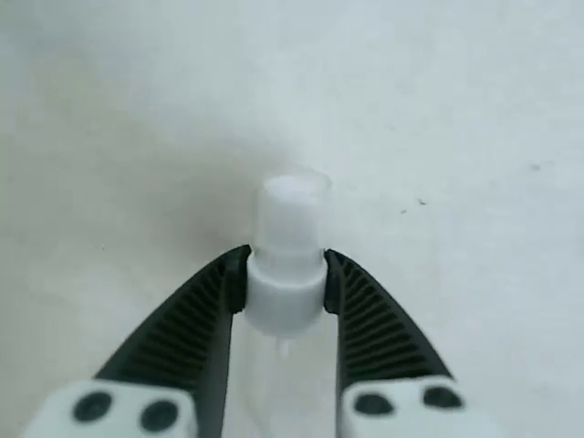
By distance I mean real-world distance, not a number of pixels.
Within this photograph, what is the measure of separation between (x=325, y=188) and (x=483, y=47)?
57 millimetres

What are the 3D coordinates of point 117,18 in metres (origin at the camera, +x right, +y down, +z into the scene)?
(-0.050, -0.055, 0.113)

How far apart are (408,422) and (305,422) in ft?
0.402

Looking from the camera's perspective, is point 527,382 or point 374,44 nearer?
point 374,44

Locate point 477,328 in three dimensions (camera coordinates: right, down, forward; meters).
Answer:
(0.064, 0.039, 0.148)

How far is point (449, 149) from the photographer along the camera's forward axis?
0.121 m

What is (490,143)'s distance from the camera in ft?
0.394

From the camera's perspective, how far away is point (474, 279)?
0.140 m

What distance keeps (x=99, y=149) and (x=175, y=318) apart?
0.206ft

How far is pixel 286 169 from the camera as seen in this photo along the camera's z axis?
0.128 metres

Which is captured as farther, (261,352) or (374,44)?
(261,352)

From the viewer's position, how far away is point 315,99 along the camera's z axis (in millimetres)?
116

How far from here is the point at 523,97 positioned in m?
0.114

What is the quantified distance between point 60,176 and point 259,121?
0.069 metres

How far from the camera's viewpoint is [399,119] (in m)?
0.117

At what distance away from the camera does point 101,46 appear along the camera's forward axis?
116 millimetres

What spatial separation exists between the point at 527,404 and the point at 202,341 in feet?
0.455

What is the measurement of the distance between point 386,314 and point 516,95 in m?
0.070

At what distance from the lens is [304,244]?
12.3cm

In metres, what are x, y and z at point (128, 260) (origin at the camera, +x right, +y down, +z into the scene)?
(-0.062, 0.015, 0.149)
